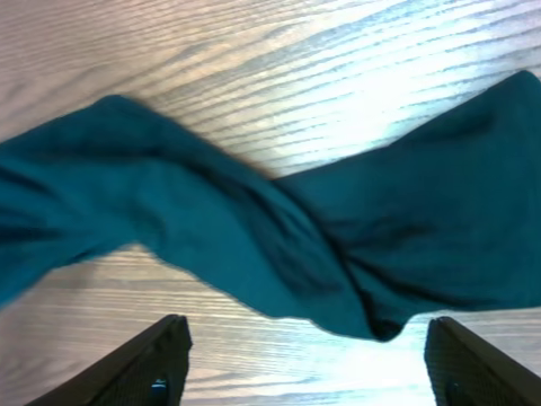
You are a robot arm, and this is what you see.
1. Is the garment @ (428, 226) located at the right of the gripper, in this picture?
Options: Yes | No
Yes
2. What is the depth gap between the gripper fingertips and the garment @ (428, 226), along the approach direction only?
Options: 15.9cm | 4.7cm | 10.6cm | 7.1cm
15.9cm
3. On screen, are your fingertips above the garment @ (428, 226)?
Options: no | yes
no
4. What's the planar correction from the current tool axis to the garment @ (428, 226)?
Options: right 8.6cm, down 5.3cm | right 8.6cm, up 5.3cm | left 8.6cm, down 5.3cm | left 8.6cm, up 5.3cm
right 8.6cm, down 5.3cm
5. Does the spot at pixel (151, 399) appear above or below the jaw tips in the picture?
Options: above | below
below
